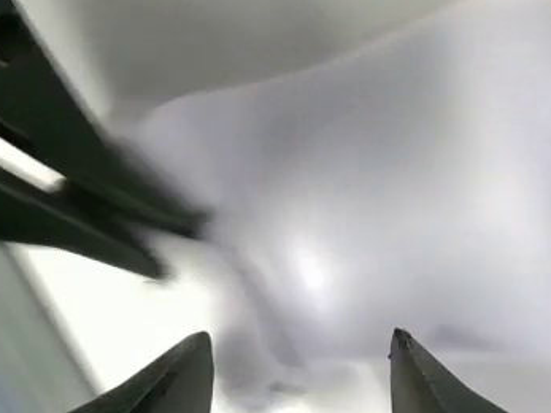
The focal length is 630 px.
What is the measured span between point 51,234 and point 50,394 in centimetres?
17.1

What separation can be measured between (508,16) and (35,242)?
0.346 feet

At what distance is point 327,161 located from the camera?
160 millimetres

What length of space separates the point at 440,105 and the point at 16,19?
8.6cm

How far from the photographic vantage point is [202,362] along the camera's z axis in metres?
0.137

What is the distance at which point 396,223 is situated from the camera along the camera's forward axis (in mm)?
156

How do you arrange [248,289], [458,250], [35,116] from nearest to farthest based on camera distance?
[35,116]
[458,250]
[248,289]

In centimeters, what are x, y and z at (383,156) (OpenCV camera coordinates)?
(2.6, -1.2, 15.2)

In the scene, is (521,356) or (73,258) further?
(73,258)

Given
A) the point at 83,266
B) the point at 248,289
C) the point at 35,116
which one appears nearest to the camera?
the point at 35,116

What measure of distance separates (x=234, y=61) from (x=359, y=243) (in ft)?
0.187

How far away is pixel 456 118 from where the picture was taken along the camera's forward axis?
13.9 cm

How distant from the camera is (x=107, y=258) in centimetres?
14.9

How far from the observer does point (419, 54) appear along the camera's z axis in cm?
13.9

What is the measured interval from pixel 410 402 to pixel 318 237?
0.067 meters

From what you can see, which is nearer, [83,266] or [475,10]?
[475,10]

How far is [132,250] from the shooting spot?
0.154 m

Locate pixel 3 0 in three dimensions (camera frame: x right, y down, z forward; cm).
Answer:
(-4.1, -3.1, 10.0)

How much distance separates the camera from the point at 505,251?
14.3cm

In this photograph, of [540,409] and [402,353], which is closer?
[402,353]

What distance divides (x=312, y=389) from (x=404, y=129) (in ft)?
0.296

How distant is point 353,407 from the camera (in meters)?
0.186

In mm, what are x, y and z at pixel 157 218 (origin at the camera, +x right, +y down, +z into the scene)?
(-29, 3, 158)
